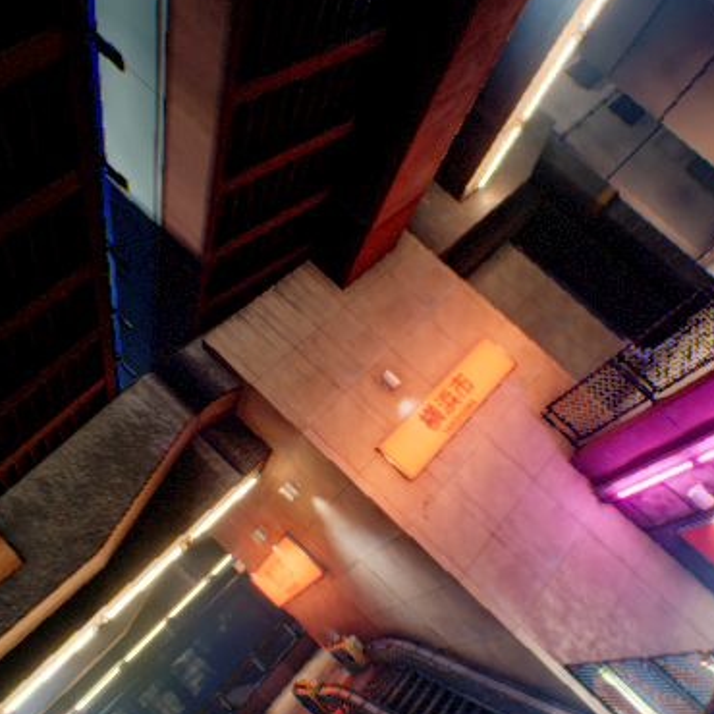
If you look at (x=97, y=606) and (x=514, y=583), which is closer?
(x=97, y=606)

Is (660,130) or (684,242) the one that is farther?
(660,130)

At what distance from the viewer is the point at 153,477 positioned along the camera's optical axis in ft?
39.8

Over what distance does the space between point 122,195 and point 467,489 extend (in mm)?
9374

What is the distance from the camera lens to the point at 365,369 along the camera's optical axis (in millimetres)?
14397

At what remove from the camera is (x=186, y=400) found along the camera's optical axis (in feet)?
44.4

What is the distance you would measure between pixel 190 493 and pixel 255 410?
2387 millimetres

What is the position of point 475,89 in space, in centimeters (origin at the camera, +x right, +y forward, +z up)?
(218, 1246, 491)

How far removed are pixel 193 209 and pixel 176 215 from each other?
650mm

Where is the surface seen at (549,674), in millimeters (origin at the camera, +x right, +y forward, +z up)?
(3959, 12278, -6593)

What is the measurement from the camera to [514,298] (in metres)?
21.2

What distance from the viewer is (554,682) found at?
12.3 m

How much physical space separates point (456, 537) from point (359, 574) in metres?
3.91

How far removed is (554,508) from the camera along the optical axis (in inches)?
554

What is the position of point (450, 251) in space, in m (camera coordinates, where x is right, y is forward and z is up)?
(2.63, 18.43, 2.90)

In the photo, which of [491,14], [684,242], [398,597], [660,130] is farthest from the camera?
[660,130]

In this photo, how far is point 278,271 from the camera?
15.8 metres

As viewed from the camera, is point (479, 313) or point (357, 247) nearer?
point (357, 247)

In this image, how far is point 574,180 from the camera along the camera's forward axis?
71.3ft

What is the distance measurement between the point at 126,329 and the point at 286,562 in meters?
8.44

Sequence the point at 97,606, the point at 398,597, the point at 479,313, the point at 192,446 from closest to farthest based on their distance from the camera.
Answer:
the point at 97,606 < the point at 192,446 < the point at 398,597 < the point at 479,313

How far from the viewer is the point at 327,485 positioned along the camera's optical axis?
1382 cm

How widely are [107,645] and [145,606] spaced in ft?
8.30
